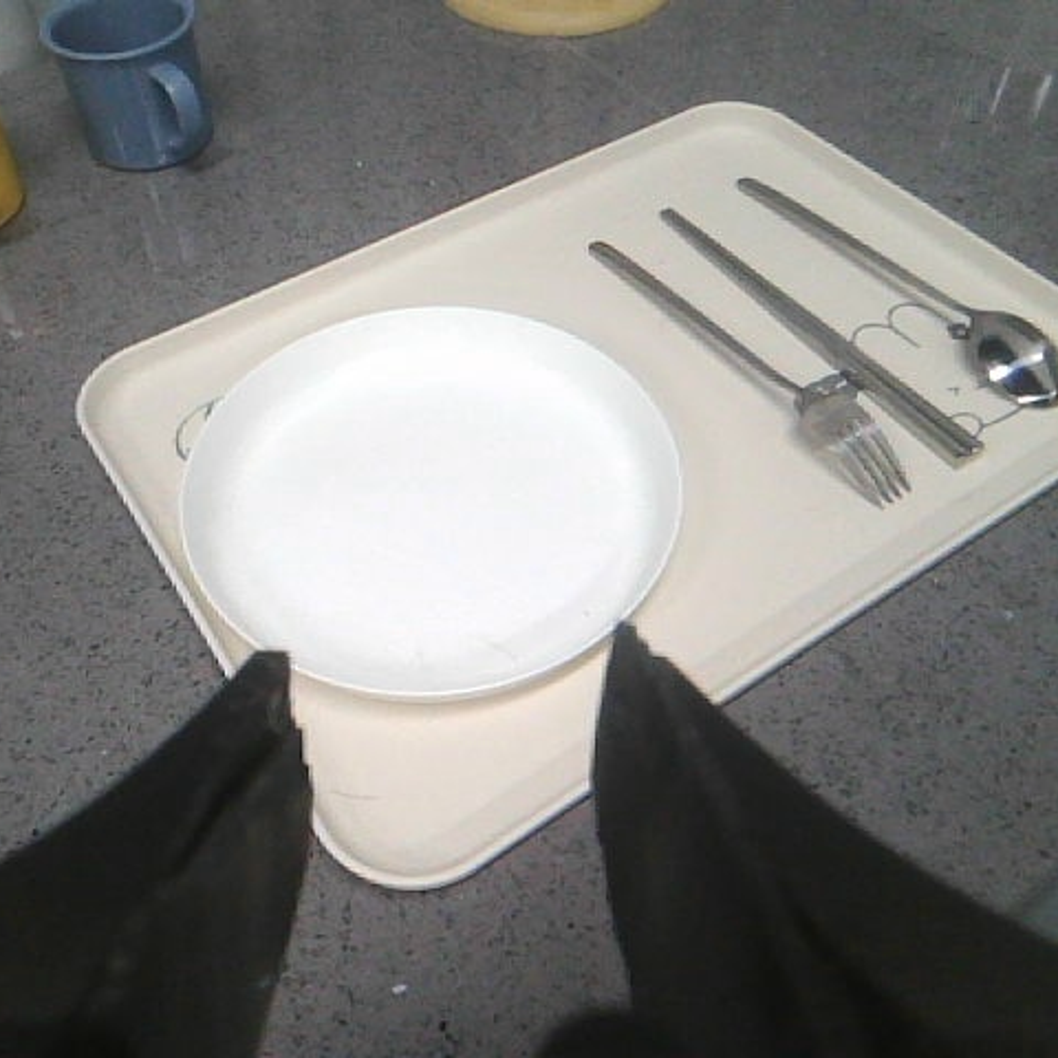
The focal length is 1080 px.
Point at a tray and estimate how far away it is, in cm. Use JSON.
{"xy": [426, 787], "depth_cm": 34.0}
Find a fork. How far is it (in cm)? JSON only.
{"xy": [838, 428], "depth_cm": 41.1}
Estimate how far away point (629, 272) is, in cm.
49.4
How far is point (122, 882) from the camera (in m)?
0.07
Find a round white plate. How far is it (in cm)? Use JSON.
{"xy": [430, 505], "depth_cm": 40.9}
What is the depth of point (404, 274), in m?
0.50
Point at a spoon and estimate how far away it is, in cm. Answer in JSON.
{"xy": [1023, 364], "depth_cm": 43.7}
